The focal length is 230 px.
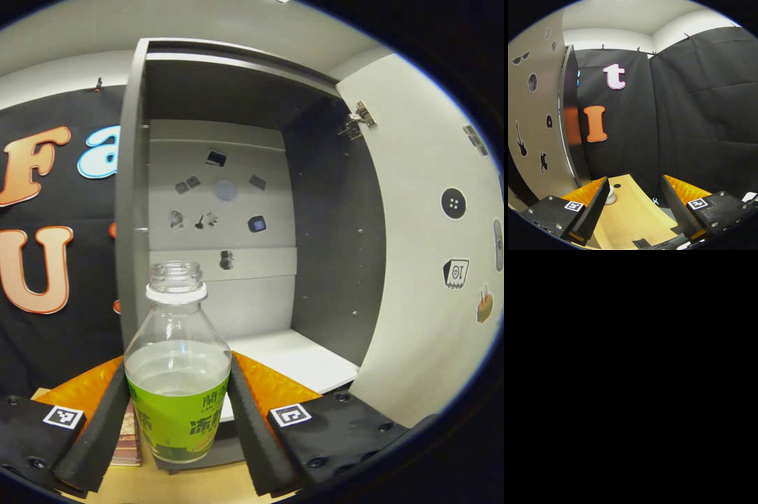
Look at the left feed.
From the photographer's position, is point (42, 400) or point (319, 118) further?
point (319, 118)

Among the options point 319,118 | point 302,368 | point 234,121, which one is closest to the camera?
point 302,368

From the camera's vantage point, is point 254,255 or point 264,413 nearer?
point 264,413

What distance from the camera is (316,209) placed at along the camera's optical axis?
47.3 cm

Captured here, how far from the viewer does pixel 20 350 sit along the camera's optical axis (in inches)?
15.46

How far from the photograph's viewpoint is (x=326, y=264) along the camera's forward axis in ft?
1.465

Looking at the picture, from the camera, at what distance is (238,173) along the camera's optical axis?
1.626ft

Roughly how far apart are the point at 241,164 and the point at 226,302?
0.362 m

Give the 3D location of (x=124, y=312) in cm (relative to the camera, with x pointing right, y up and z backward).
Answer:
(-10.9, -6.2, -16.7)

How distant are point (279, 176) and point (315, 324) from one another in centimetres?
40.6

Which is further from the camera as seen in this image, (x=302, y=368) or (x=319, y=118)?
(x=319, y=118)

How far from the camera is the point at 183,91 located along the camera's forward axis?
314 millimetres

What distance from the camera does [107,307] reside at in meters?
0.523

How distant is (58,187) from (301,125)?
2.353 feet

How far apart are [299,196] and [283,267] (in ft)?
0.640

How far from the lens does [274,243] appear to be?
1.752 ft

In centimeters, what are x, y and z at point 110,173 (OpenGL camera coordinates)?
(-39.8, 27.5, -52.4)

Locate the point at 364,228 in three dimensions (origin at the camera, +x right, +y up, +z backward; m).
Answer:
(0.206, 0.046, -0.365)

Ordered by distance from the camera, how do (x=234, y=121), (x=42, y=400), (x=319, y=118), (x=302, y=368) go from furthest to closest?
(x=234, y=121)
(x=319, y=118)
(x=302, y=368)
(x=42, y=400)

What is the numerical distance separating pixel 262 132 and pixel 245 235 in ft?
1.082

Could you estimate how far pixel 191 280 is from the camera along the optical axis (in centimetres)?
10.8

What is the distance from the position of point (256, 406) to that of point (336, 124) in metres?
0.497

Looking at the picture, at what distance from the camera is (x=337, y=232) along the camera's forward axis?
414 mm
